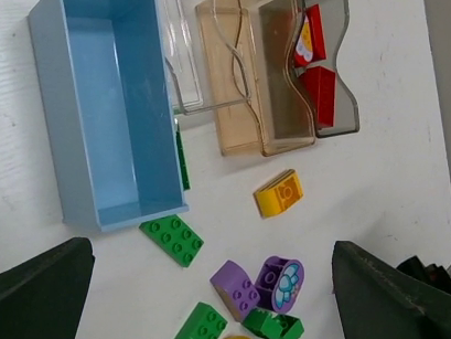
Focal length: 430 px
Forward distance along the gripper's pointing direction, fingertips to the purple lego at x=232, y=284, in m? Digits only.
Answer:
0.13
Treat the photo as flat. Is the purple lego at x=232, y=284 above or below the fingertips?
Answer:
below
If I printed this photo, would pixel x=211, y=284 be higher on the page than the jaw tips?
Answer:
no
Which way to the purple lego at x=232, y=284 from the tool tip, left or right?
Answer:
right
